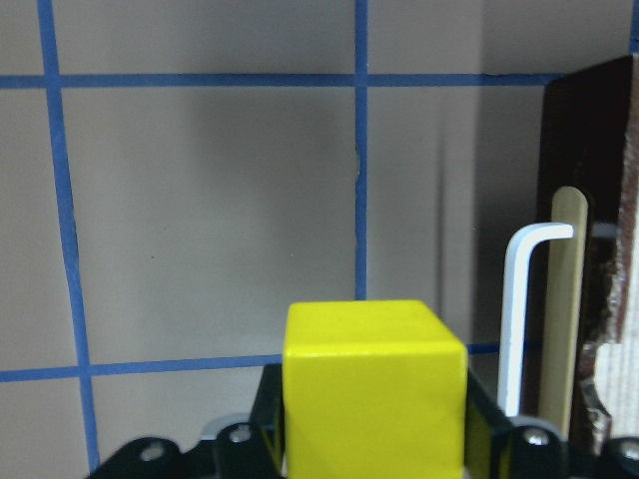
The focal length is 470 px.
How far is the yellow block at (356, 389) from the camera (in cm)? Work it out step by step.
Physical span ≈ 5.1 cm
Opposite edges: (284, 389), (465, 389)
Span in pixels = 465 − 284 = 181 px
Distance = focal length × physical span / span in pixels = 470 × 5.1 / 181 = 13.2 cm
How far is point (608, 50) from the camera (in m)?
0.409
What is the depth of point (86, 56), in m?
0.363
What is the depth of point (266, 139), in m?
0.390
